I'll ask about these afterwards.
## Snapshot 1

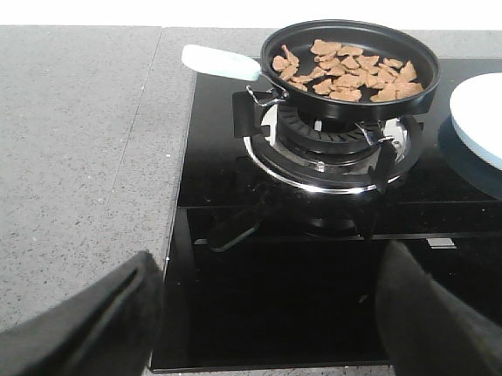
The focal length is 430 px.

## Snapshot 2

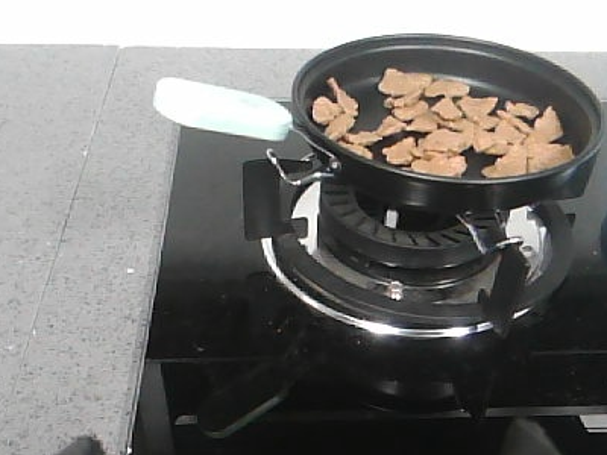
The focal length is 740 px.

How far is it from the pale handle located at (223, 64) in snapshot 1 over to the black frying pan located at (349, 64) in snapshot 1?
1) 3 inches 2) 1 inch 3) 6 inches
3) 6 inches
